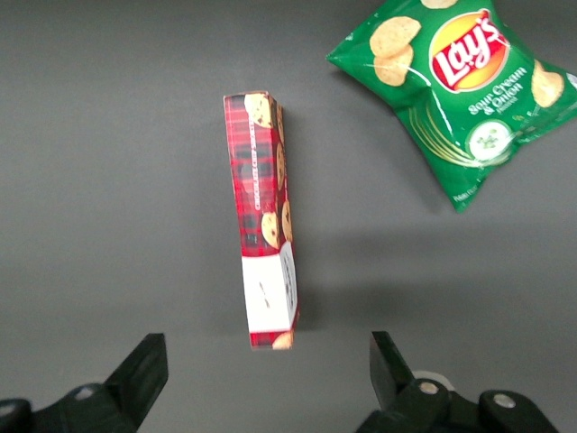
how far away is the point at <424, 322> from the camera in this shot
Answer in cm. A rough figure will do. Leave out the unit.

40

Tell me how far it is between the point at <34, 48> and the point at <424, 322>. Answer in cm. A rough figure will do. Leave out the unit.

54

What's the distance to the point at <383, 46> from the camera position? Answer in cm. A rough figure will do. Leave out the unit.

31

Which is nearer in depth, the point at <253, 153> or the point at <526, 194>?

point at <253, 153>

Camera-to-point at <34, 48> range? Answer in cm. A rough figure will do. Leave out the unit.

39

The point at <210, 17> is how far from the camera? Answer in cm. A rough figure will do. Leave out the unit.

37

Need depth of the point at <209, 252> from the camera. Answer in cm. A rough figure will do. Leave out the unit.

41

